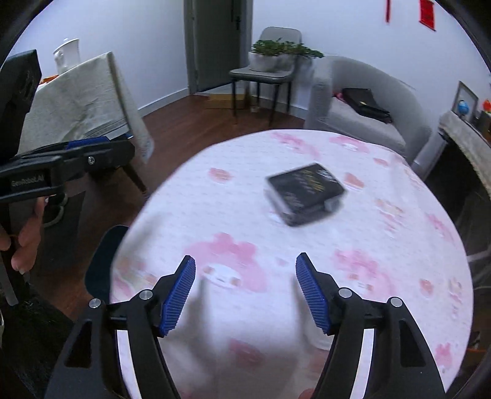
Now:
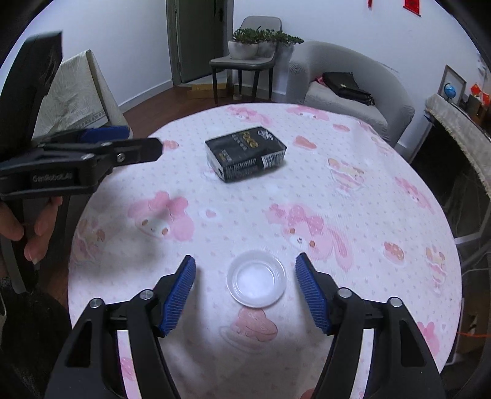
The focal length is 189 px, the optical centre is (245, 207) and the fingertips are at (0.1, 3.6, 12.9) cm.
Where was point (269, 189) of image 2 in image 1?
[331, 234]
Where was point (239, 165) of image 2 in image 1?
[306, 210]
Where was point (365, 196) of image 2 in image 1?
[406, 236]
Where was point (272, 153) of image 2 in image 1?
[335, 196]
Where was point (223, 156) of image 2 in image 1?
[291, 199]
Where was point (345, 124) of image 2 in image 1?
[383, 158]
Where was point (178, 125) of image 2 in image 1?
[223, 151]
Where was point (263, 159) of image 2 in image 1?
[326, 203]
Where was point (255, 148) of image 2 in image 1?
[320, 191]
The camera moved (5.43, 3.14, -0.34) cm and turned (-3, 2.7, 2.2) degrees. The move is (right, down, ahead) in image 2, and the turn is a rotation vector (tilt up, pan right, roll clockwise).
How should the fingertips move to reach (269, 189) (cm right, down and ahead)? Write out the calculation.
Same point in image 1: (331, 234)
Lens distortion: too large to triangulate
Estimated depth: about 17.7 cm
Right of the camera = (x - centre x) * depth / focal length = (269 - 245) * 17.7 / 189 = 2.2 cm
Down from the camera = (y - centre y) * depth / focal length = (189 - 207) * 17.7 / 189 = -1.7 cm
Offset = (right, down, depth) - fingertips = (2.2, -1.7, 17.7) - (0.1, 3.6, 12.9) = (2.1, -5.3, 4.8) cm
Between the fingers? no
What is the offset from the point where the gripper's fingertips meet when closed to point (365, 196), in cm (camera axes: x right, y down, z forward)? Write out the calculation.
Same point in image 1: (406, 236)
Lens distortion: too large to triangulate
Estimated depth: about 17.8 cm
Right of the camera: about 13.3 cm
Down from the camera: about -1.2 cm
Offset = (right, down, depth) - fingertips = (13.3, -1.2, 17.8) - (0.1, 3.6, 12.9) = (13.2, -4.8, 4.9) cm
Between the fingers? no
